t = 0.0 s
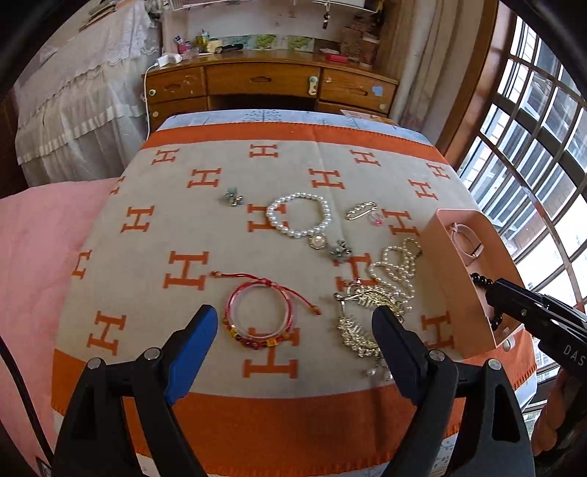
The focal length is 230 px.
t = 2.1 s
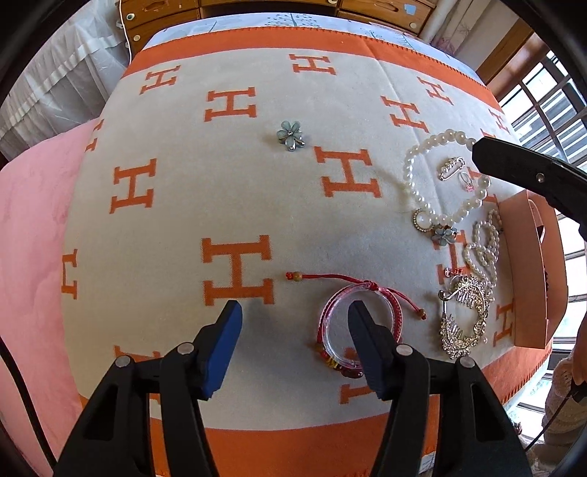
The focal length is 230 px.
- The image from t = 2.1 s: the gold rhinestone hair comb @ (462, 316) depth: 5.9 in
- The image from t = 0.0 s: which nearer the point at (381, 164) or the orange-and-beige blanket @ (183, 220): the orange-and-beige blanket @ (183, 220)
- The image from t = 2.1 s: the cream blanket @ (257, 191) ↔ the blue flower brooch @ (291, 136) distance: 2.0 in
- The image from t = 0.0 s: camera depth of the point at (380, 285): 8.7 in
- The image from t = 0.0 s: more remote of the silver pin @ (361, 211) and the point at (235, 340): the silver pin @ (361, 211)
